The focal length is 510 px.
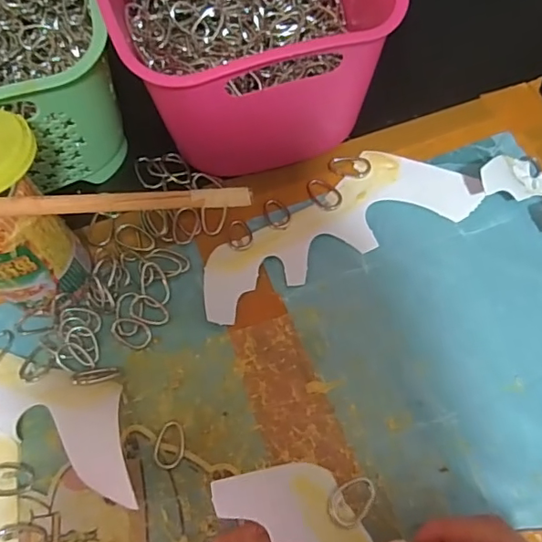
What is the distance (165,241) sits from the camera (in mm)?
394

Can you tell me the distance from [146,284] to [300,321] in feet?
0.382

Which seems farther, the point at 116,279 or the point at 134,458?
the point at 116,279

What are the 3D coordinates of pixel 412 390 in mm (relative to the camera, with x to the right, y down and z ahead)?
(94, 79, 340)

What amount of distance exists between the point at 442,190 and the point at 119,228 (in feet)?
0.827

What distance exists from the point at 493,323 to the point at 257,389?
170 millimetres

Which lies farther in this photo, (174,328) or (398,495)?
(174,328)

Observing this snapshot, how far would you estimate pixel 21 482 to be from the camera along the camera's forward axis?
32.4cm

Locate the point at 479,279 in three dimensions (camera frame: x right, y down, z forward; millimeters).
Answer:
(152, 6, 374)

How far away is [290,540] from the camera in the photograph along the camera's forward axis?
253mm

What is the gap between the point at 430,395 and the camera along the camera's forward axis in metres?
0.337

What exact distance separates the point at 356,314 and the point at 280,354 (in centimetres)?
6.1

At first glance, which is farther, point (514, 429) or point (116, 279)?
point (116, 279)

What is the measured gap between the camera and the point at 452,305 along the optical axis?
36.6 centimetres

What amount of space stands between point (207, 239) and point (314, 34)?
19.7 centimetres

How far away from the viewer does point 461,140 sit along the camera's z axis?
1.388 ft

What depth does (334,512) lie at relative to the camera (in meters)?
0.258

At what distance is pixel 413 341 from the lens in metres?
0.353

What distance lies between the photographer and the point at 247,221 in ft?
1.309

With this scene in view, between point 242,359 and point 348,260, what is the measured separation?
4.22 inches

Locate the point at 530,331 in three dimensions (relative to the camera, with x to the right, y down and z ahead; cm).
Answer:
(17.9, 4.2, 35.5)
